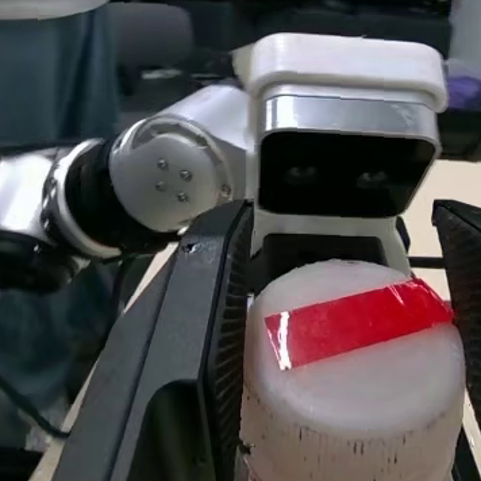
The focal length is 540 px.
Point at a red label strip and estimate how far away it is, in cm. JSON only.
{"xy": [311, 334], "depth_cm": 8.9}
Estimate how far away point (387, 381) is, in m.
0.084
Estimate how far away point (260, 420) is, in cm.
8.6
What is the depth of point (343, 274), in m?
0.102
